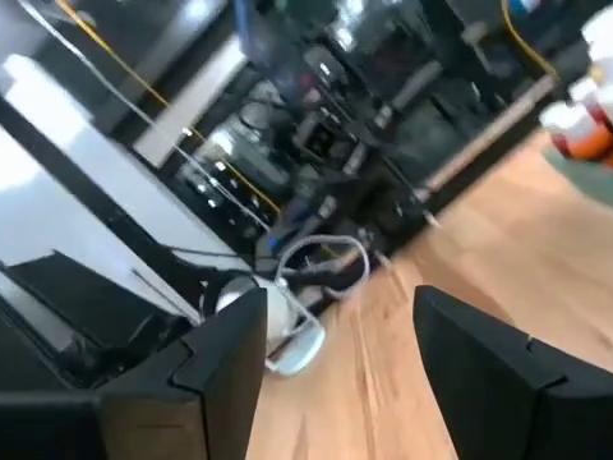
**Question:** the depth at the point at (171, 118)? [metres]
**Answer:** I'd say 3.60 m.

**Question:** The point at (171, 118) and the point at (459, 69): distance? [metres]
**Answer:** Approximately 2.44 m.

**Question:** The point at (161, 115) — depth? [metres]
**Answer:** 3.60 m, roughly.

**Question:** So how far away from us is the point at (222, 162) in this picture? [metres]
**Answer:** Its depth is about 3.73 m.

